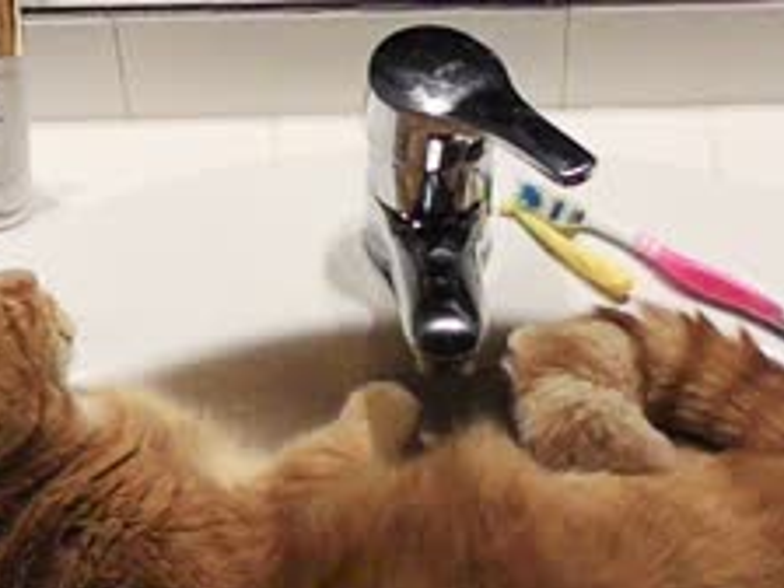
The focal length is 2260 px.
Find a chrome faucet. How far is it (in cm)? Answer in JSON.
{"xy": [446, 180], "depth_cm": 82.9}
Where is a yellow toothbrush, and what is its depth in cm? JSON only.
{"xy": [575, 257], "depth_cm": 90.9}
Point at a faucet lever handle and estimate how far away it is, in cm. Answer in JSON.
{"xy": [470, 96], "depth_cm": 78.8}
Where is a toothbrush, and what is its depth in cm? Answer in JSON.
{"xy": [747, 299], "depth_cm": 89.0}
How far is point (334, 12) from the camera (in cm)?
99.1
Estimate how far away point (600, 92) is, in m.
1.031
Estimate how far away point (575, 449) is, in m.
0.854
